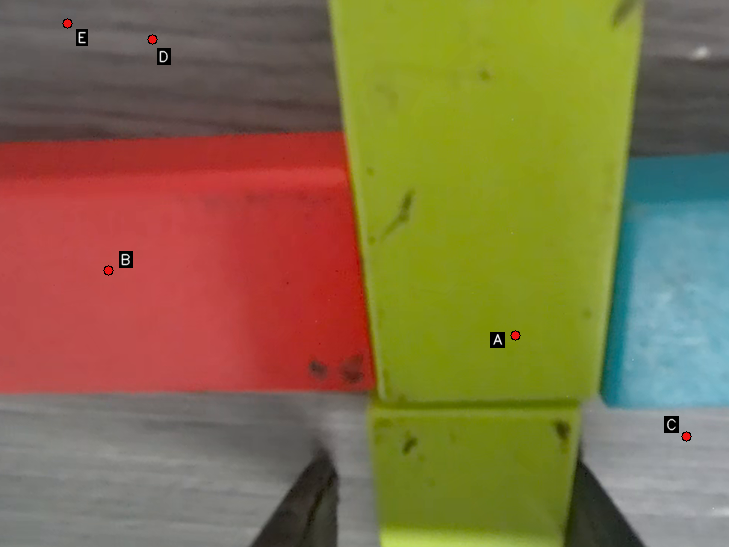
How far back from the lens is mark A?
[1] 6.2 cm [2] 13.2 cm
1
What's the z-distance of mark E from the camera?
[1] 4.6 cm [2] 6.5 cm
2
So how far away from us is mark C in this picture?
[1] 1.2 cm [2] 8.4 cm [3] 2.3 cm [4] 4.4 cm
2
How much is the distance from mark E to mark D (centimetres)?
1.0 cm.
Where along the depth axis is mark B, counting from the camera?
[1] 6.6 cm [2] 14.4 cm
1
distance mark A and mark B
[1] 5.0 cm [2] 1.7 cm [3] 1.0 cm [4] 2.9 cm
1
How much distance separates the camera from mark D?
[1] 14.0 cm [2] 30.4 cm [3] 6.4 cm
3
